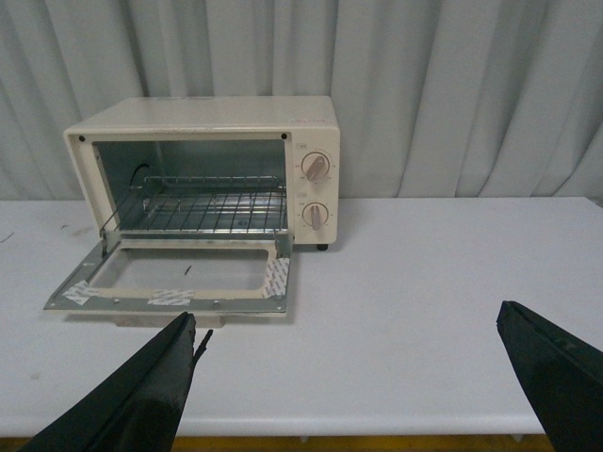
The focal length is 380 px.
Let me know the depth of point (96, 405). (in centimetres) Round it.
7
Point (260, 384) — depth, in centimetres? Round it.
38
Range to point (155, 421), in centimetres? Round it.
8
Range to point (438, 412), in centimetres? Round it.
35
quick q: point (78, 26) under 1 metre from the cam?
Yes
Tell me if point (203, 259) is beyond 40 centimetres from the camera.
Yes
